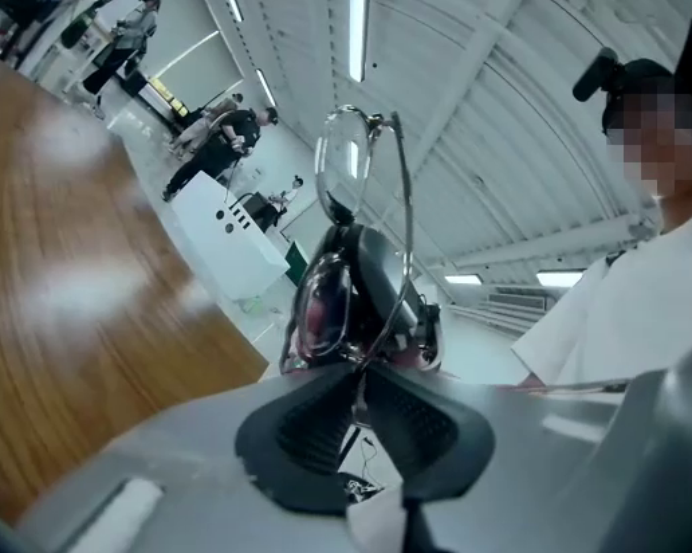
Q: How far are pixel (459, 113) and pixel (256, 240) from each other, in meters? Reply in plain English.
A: roughly 2.48 metres
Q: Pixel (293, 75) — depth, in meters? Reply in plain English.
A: 2.77 metres, roughly.
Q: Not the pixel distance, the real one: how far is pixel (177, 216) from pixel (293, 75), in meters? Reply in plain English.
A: Best guess: 3.40 metres.
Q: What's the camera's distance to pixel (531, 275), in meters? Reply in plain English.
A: Pixel (531, 275) sits about 2.10 metres away.
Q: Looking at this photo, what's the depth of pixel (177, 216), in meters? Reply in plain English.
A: Its depth is about 1.91 metres.
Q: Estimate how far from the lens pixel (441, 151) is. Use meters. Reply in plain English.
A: 2.06 metres, roughly.
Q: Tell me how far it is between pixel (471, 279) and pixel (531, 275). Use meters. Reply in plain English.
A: ~1.00 metres
